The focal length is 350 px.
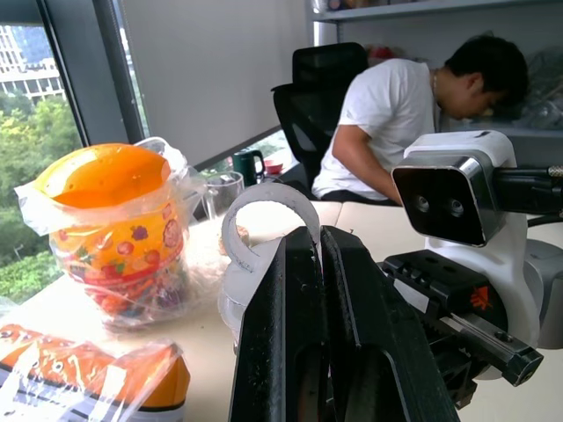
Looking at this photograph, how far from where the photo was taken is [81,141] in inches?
40.88

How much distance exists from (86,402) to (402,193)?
0.272 metres

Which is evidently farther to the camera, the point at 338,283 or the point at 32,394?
the point at 32,394

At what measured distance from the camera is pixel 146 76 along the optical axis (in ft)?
3.132

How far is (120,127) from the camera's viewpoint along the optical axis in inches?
38.73

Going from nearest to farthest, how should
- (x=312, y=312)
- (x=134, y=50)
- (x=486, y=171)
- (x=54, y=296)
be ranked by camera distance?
(x=312, y=312) < (x=486, y=171) < (x=54, y=296) < (x=134, y=50)

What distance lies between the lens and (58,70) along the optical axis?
38.45 inches

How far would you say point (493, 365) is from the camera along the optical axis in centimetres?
12.2

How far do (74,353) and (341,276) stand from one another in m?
0.312

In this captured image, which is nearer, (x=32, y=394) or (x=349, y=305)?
(x=349, y=305)

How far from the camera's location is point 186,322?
424 millimetres

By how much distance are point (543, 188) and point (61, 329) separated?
0.489 meters

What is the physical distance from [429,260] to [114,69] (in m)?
0.993

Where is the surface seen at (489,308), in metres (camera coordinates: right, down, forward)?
(0.087, 0.040, 0.146)

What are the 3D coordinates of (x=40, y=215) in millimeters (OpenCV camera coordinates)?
(-253, 3, 358)

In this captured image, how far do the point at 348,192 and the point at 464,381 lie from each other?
3.087 feet

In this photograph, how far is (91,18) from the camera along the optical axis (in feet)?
2.827

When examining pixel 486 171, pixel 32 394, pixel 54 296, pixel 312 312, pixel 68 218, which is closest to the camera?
pixel 312 312

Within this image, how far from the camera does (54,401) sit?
0.856ft

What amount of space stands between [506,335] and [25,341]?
0.363 meters

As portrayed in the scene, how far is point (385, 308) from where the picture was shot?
66mm

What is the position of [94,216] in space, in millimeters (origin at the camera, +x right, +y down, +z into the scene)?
(-190, 3, 349)

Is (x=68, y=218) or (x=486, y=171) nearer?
(x=486, y=171)
